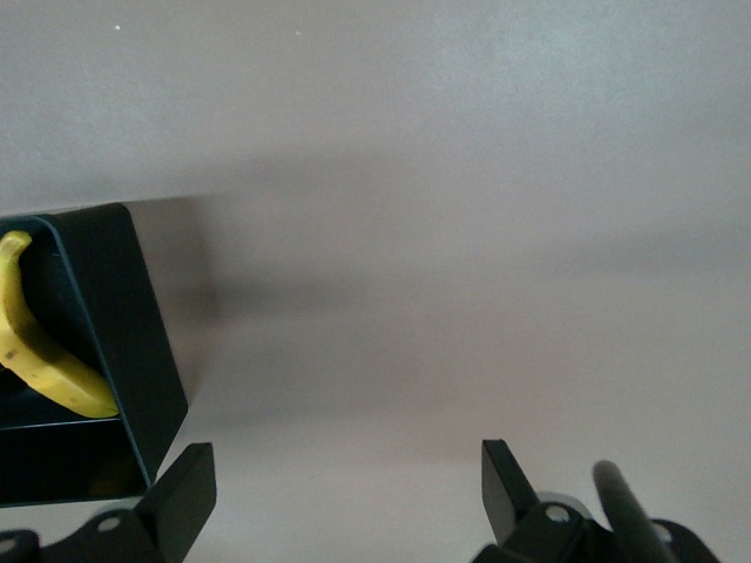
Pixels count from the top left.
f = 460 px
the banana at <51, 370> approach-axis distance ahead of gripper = 24 cm.
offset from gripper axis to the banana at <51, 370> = Left 29 cm, down 5 cm.
